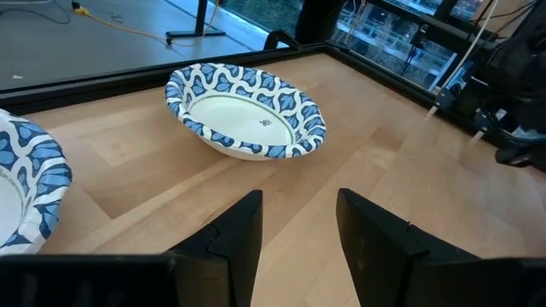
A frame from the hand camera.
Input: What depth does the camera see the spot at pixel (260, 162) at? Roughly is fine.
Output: 12 in
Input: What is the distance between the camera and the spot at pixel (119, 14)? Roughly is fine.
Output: 101 in
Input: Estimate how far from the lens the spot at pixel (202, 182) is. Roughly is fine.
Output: 10 in
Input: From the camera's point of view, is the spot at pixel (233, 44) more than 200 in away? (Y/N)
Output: N
